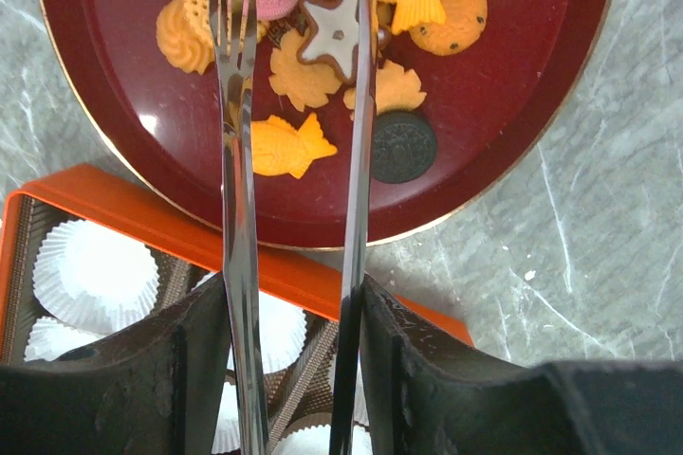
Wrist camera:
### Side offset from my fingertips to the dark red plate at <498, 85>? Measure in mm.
115mm right

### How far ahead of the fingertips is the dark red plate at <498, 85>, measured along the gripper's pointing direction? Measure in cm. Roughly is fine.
roughly 14cm

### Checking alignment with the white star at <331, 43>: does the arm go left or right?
right

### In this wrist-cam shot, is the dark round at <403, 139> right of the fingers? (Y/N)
Y

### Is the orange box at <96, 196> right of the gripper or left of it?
left

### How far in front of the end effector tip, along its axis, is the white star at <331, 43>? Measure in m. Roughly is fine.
roughly 0.13m

